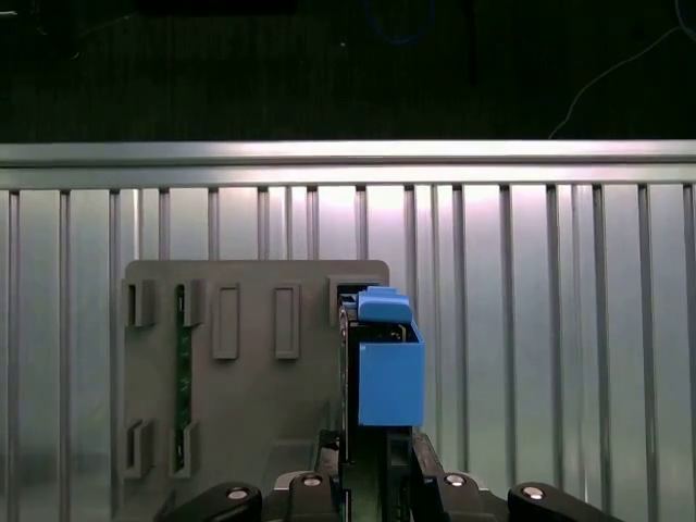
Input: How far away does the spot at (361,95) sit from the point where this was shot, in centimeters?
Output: Maybe 115cm.
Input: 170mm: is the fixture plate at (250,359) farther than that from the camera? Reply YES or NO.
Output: YES
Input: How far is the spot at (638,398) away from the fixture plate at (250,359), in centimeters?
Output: Close to 32cm.
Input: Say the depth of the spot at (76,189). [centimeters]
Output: 34cm.
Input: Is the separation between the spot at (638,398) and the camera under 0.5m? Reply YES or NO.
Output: YES
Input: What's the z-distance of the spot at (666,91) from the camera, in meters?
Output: Looks like 1.20m.
